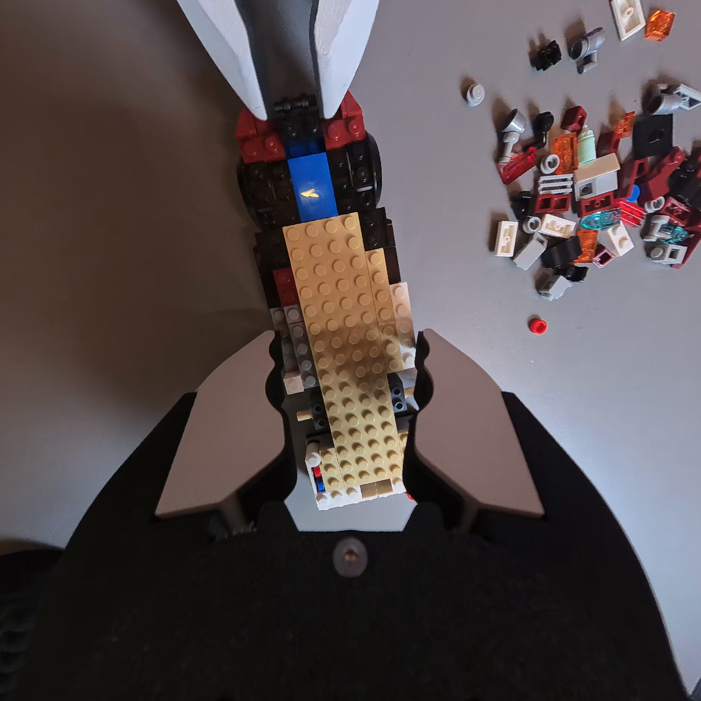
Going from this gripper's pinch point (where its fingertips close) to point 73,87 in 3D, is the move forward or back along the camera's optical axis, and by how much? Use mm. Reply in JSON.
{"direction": "back", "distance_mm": 23}

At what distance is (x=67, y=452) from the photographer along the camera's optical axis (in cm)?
15.7

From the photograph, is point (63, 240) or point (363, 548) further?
point (63, 240)

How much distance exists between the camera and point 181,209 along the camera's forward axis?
0.135 m

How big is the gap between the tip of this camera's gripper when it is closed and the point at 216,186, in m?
0.090

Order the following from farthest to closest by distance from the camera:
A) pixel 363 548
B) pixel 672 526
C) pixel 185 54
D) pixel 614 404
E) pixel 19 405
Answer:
pixel 672 526
pixel 614 404
pixel 19 405
pixel 185 54
pixel 363 548

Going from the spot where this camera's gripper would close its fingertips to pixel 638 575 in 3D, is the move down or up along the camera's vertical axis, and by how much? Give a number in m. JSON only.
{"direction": "down", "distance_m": 0.047}

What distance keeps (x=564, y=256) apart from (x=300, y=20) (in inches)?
6.18

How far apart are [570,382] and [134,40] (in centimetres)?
26.3

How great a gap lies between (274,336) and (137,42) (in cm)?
13.2

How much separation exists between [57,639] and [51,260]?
0.156 m

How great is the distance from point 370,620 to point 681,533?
285 mm

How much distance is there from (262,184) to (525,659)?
144 mm

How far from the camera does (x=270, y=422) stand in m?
0.080

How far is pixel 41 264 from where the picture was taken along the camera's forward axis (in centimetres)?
13.6

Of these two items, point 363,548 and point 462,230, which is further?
point 462,230

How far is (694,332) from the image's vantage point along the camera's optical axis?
0.167 metres

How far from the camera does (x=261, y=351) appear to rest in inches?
4.30

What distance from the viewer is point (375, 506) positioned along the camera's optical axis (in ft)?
0.586

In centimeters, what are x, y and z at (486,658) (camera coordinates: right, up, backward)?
(1.8, -4.1, -3.9)

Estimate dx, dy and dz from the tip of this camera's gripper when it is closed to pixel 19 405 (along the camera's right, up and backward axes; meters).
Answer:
(-0.168, -0.036, -0.005)

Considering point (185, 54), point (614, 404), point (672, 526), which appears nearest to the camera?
point (185, 54)

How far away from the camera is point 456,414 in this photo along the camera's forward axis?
0.083m

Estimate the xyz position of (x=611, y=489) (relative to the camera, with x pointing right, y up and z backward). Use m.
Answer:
(0.166, -0.089, -0.188)

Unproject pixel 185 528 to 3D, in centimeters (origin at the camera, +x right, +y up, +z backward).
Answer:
(-3.2, -3.5, -5.7)

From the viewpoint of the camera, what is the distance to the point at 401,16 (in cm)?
12.4
